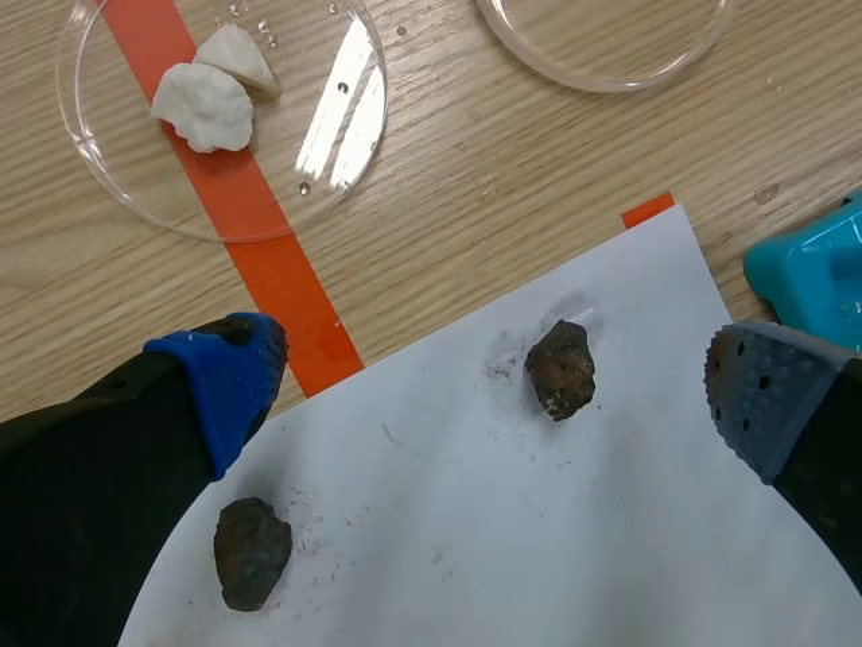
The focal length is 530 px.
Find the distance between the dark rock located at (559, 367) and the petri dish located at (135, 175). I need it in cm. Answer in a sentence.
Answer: It comes to 13.7 centimetres.
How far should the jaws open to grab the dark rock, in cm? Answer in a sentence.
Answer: I'd put it at 1.9 centimetres.
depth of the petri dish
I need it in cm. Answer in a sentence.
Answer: I'd estimate 15.6 centimetres.
